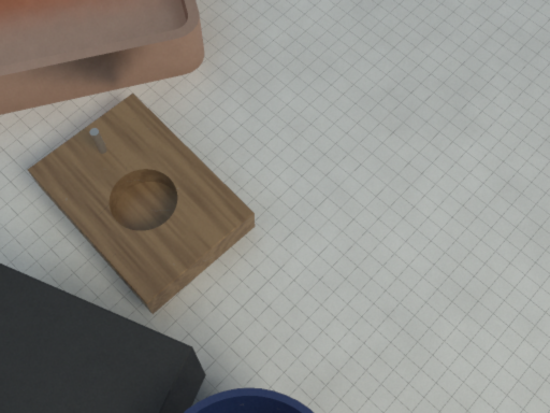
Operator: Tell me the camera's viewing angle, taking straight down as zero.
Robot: 24 deg.
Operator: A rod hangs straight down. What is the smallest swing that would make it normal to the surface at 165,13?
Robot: 0 deg.
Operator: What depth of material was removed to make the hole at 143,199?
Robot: 16 mm.
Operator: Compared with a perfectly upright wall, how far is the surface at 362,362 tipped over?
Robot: 90 deg.
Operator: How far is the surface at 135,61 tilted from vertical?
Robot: 0 deg.
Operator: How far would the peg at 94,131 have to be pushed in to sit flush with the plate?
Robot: 20 mm.
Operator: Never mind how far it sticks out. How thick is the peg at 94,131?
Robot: 5 mm.
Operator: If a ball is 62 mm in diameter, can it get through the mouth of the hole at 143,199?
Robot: No.
